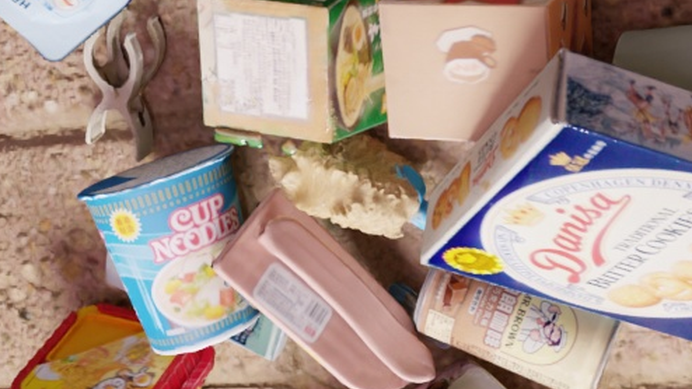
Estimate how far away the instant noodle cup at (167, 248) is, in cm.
79.9
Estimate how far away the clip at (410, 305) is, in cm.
81.7
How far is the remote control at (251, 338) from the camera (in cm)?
86.0
